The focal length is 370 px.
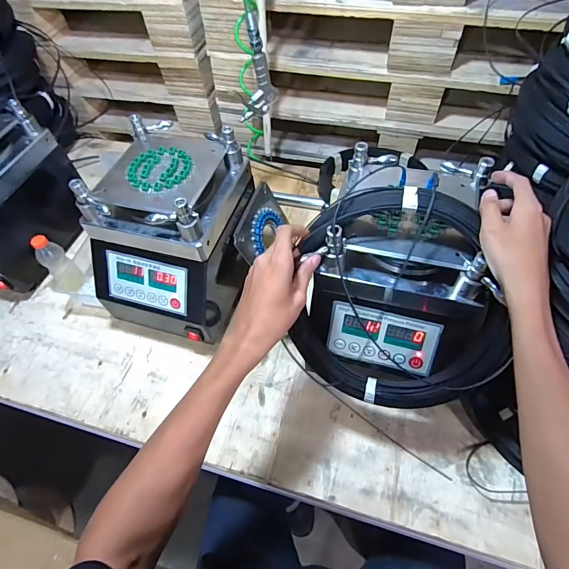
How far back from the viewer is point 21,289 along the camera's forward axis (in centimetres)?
80.1

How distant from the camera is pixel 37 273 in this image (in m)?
0.821

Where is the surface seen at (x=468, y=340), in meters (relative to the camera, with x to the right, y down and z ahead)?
(0.260, 0.079, 0.523)

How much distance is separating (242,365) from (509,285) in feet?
0.954

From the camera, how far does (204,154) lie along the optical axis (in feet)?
2.008

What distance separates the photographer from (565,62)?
52.5cm

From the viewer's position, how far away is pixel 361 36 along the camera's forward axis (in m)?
0.970

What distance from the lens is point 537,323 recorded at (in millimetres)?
358

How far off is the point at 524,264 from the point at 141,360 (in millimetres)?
639

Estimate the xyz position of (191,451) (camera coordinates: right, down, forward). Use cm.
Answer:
(-9.6, 17.3, 38.1)

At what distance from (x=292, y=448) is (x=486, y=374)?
1.035 feet

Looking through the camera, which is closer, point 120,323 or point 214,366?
point 214,366

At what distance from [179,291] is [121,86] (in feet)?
2.693

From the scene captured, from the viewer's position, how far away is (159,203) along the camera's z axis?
21.77 inches

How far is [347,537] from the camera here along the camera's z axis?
117.2 cm

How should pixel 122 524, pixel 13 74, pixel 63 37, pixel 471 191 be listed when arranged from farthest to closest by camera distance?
1. pixel 63 37
2. pixel 13 74
3. pixel 471 191
4. pixel 122 524

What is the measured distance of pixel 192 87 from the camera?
1.039 m

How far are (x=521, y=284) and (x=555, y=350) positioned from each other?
2.71 inches

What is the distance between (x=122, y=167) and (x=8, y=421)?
1359mm

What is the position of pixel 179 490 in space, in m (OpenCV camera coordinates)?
(-0.106, 0.209, 0.374)

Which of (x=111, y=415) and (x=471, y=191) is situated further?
(x=111, y=415)

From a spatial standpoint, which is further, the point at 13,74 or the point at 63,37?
the point at 63,37

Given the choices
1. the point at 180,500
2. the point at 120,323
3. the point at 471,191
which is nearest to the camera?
the point at 180,500
